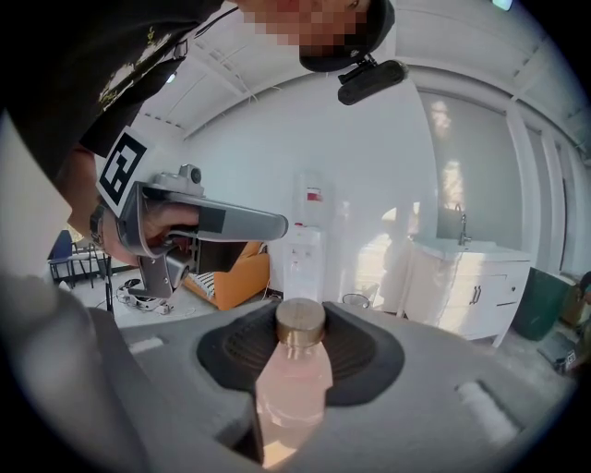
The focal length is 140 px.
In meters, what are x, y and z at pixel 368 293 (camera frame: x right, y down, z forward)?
(0.711, 0.616, 1.226)

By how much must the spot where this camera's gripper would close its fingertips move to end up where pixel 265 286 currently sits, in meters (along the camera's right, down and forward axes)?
(-0.384, 0.621, 1.489)

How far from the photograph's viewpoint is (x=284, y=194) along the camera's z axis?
1.516 m

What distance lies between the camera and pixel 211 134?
2054 mm

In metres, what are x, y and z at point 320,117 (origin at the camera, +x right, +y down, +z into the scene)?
(0.259, -1.269, 1.277)

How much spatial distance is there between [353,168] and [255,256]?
1362 mm

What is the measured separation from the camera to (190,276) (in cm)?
122.0

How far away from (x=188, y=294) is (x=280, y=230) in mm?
1997

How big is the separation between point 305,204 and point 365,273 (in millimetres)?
875

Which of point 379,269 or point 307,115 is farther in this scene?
point 307,115

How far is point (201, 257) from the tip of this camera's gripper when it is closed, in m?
0.124

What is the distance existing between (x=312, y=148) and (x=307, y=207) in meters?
0.726

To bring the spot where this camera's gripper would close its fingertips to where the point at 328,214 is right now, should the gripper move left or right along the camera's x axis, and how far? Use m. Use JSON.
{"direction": "right", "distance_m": 0.309}

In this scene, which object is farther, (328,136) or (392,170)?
(328,136)

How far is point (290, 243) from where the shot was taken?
1143 mm

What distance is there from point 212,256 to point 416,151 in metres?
1.653

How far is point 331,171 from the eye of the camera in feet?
4.235

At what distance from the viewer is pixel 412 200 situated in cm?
101.9

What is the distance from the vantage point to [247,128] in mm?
1691

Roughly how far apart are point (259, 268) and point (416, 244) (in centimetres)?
154.2

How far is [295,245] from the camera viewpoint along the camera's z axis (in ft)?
3.712

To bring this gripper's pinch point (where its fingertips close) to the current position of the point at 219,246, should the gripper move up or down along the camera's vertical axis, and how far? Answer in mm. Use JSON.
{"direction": "up", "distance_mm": 35}

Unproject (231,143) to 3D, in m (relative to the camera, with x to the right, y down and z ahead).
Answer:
(-1.034, -1.373, 1.828)

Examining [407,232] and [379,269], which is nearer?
[407,232]

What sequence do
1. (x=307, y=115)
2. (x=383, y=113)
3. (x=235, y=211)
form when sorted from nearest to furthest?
(x=235, y=211) → (x=383, y=113) → (x=307, y=115)

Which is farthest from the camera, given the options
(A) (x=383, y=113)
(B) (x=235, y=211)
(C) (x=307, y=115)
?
(C) (x=307, y=115)

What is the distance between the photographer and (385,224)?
1.135 metres
